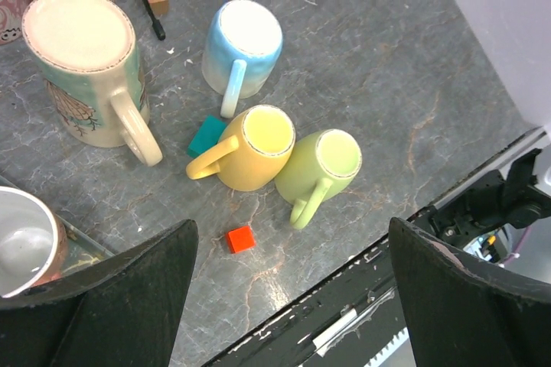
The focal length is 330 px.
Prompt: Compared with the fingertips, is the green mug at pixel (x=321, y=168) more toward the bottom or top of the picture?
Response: Top.

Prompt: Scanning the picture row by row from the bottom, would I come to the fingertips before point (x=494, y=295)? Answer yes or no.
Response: No.

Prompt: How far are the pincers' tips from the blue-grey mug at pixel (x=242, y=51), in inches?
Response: 10.6

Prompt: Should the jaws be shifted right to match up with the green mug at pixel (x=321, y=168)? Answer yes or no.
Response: Yes.

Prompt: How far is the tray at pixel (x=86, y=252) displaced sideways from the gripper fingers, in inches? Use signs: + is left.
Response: 8.2

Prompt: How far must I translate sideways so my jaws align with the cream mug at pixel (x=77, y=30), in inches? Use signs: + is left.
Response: 6.4

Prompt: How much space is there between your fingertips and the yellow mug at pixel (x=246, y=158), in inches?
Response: 7.7

